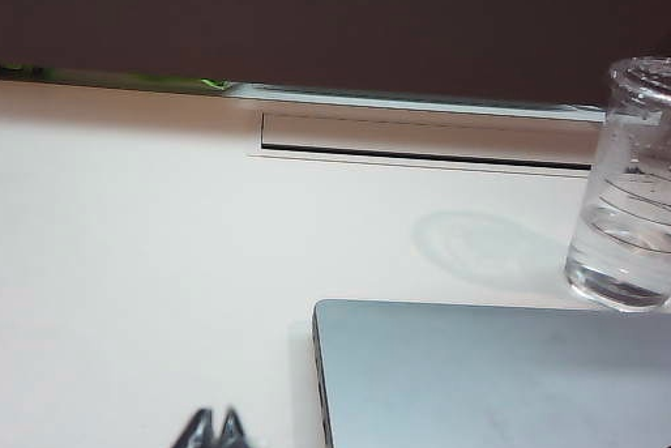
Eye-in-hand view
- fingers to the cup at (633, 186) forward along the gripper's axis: 24 cm
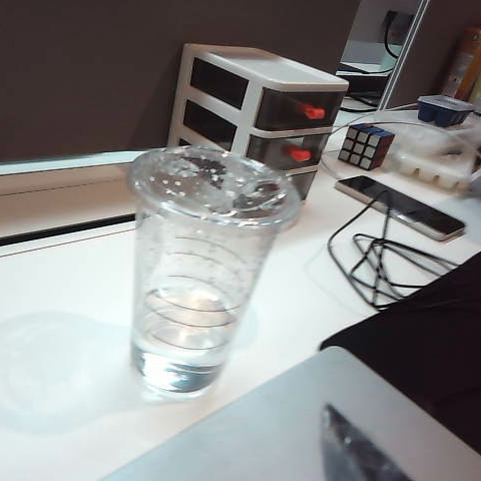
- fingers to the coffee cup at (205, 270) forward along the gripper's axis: 13 cm
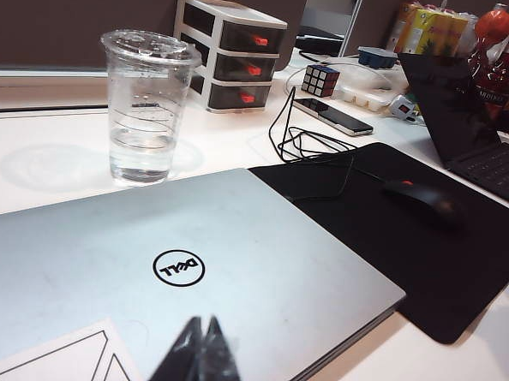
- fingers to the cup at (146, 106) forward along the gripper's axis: 29 cm
